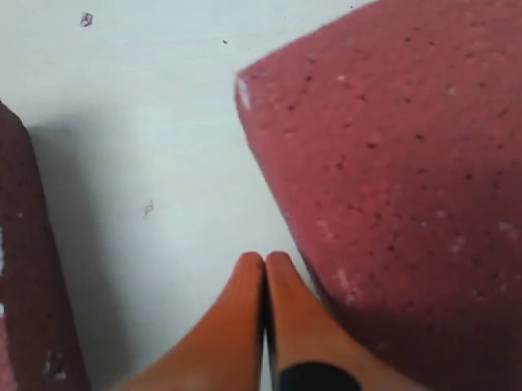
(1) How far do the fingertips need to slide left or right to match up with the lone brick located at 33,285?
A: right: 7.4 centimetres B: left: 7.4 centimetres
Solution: B
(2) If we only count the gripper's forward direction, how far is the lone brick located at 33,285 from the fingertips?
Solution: 0.8 centimetres
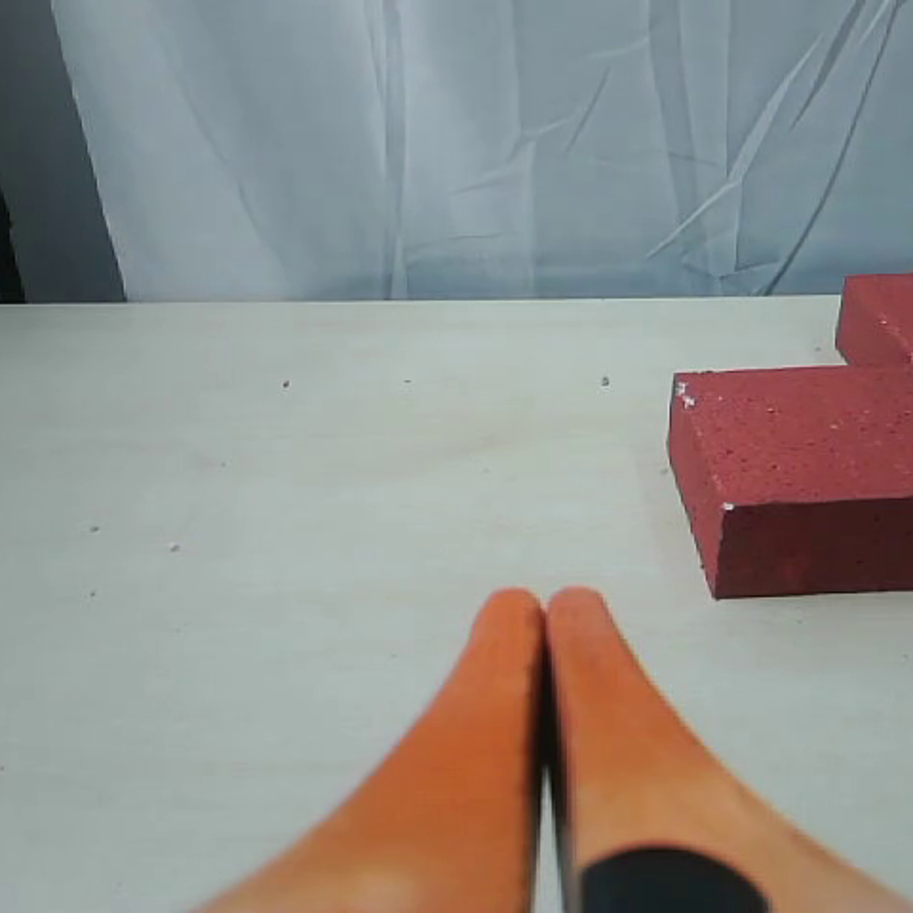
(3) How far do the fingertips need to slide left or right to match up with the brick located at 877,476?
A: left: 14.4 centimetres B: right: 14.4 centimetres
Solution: B
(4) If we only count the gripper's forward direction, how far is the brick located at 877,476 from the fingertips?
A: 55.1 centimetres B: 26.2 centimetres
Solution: B
